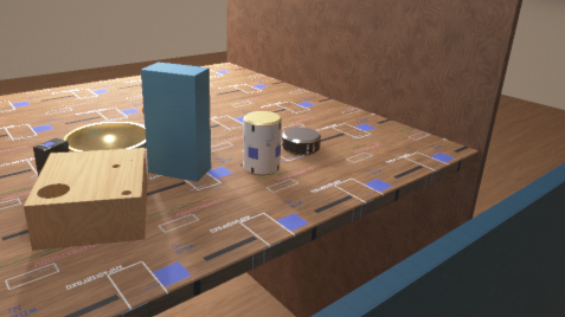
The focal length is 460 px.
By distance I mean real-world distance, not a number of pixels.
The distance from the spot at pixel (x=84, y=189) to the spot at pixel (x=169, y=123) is 8.3 in.
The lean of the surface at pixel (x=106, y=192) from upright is 90 degrees.
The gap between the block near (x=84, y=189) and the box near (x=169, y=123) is 1.6 in.
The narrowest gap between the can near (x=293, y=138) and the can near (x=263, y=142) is 2.2 in.
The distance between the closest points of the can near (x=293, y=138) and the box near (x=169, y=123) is 6.9 in.
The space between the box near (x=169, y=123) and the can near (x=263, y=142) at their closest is 2.5 in.
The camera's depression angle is 25 degrees.
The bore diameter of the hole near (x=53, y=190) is 1.8 in.
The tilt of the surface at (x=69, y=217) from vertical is 0 degrees.
